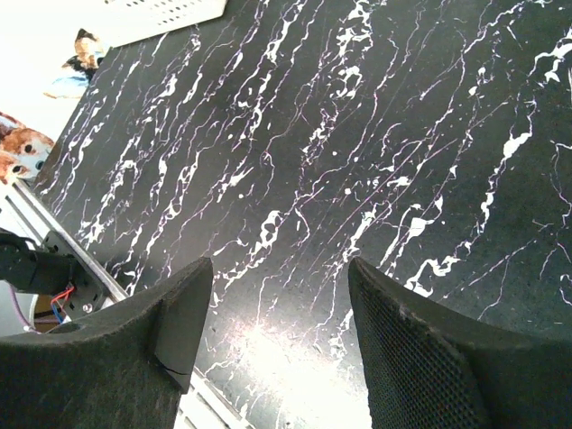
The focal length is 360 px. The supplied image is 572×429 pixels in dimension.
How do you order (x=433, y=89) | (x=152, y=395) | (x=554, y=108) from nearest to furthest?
(x=152, y=395), (x=554, y=108), (x=433, y=89)

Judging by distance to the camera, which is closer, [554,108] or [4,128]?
[554,108]

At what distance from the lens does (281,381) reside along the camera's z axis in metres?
0.350

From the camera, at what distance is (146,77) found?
1.981 feet

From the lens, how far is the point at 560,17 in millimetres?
322

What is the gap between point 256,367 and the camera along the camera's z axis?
366mm

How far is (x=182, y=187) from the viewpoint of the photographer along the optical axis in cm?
49.0

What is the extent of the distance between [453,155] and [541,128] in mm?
73

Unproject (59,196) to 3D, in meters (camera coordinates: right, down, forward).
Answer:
(-0.407, -0.033, 0.632)

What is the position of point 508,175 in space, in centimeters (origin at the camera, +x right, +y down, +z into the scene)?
(19.4, -3.4, 30.6)

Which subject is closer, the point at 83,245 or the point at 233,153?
the point at 233,153

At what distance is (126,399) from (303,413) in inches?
12.10

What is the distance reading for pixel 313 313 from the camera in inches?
13.95

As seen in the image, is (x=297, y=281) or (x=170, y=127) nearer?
(x=297, y=281)

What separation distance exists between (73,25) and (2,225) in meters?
0.419

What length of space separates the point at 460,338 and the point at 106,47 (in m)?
0.824

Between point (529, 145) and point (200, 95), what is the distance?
0.420 metres

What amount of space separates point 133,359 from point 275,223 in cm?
33.3

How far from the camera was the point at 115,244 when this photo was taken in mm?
523

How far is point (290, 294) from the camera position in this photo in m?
0.371

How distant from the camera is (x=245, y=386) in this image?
36.7cm

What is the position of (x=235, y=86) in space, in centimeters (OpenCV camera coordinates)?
(-7.0, -17.9, 49.5)

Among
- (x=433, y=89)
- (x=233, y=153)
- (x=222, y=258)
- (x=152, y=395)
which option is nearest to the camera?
(x=152, y=395)
